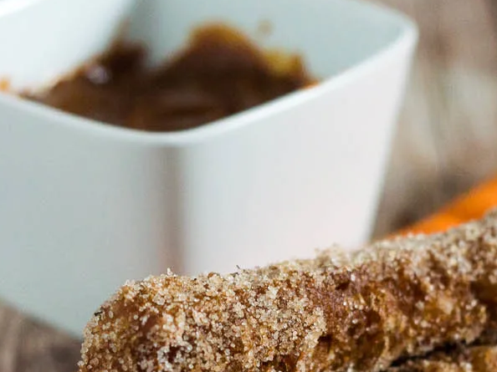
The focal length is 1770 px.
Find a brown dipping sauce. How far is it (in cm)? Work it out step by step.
Location: (177, 82)
Endpoints: (25, 98), (302, 68)
Span in the image = √((302 − 25)² + (98 − 68)²) = 279 px
Real span ≈ 5.5 cm
Distance from the camera = focal length × real span ÷ span in the image = 1770 × 5.5 ÷ 279 = 34.9 cm
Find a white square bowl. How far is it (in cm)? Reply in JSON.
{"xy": [151, 180], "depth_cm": 29.1}
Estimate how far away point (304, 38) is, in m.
0.344
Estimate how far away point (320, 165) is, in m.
0.311
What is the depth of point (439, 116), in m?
0.408
